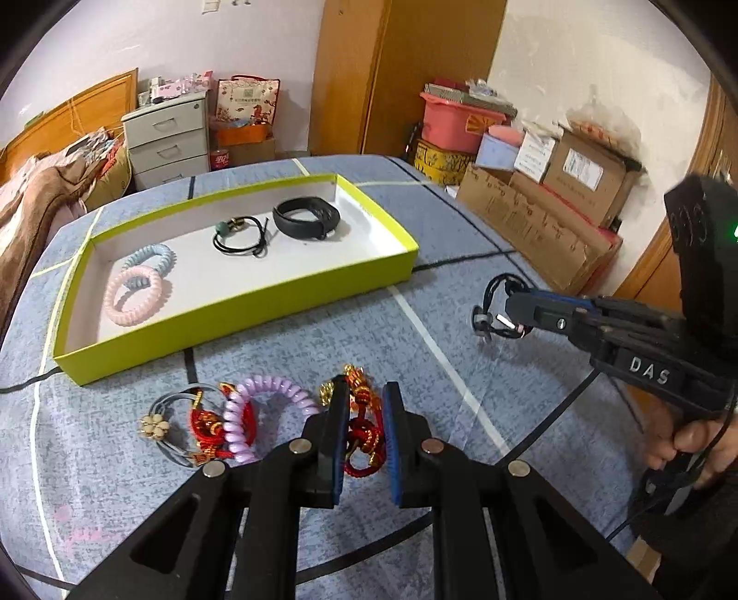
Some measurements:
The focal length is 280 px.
- Depth comparison between pixel (603,266) and pixel (318,123): which is farther? Tell me briefly.
- That's pixel (318,123).
- Compute the norm of the vector from pixel (603,266) to pixel (190,398). Tell me briefly.
- I get 910 millimeters.
- Work out how far pixel (580,265) is from the camera's viewpoint. Tell me briefly.
- It's about 481 millimeters away.
- Do you think pixel (547,294) or pixel (345,399) is closer to the camera? Tell me briefly.
- That's pixel (345,399).
- pixel (190,398) or pixel (232,345) nearer to camera
Tell me briefly.
- That's pixel (190,398).
- Pixel (547,294) from pixel (318,123), distance? Tell me briefly.
- Approximately 1618 millimeters.
